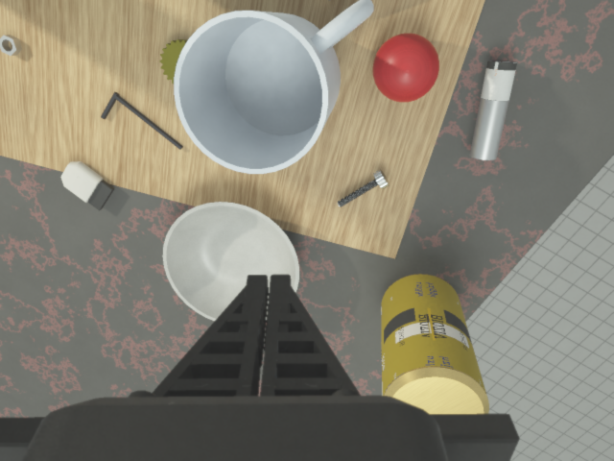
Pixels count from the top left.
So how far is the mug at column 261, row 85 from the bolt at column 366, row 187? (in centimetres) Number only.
10.9
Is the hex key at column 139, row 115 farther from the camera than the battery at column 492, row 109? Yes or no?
yes
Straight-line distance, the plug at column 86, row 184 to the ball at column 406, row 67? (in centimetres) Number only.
27.2
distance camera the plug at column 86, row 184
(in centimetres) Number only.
38.3
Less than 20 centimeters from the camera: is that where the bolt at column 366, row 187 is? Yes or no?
no
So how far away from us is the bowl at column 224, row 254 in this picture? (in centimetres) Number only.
40.0
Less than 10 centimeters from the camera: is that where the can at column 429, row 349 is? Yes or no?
no
